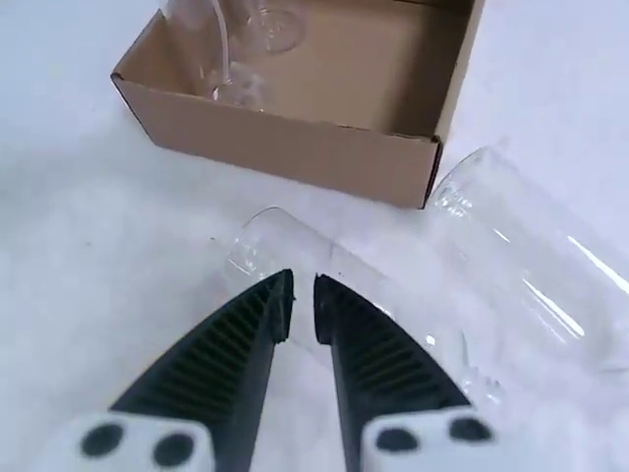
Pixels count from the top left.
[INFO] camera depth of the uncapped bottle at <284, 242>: 222 mm
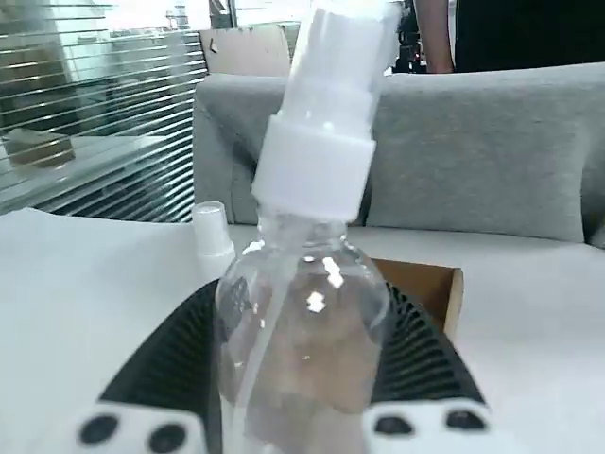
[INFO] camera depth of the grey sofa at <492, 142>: 405 mm
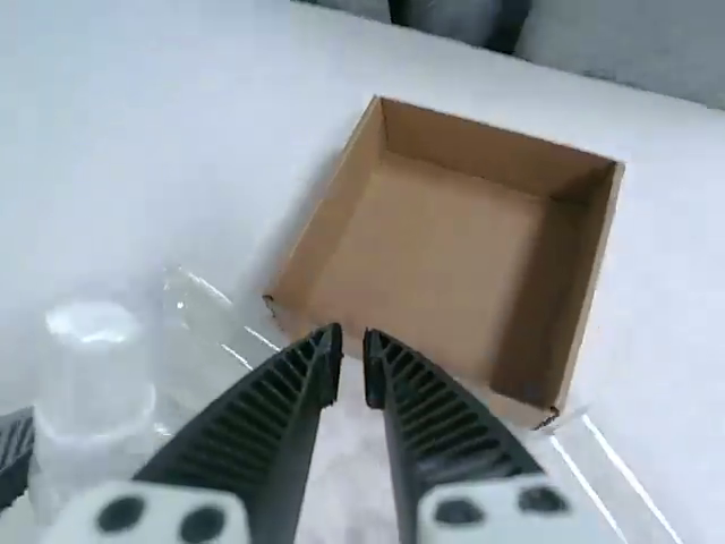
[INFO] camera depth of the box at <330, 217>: 308 mm
